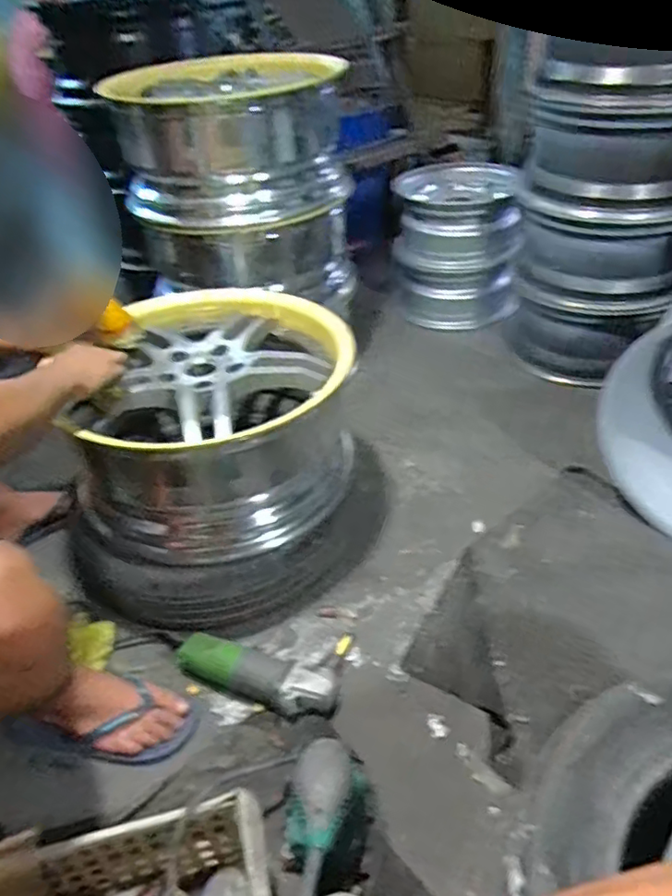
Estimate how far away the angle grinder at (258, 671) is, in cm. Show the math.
Edges: (176, 657), (338, 701)
Actual size ≈ 25.5 cm
Size in the image = √((338 - 176)² + (701 - 657)²) = 168 px
Focal length ≈ 620 px
Distance from the camera = focal length · actual size / size in the image = 620 · 25.5 / 168 = 94.1 cm
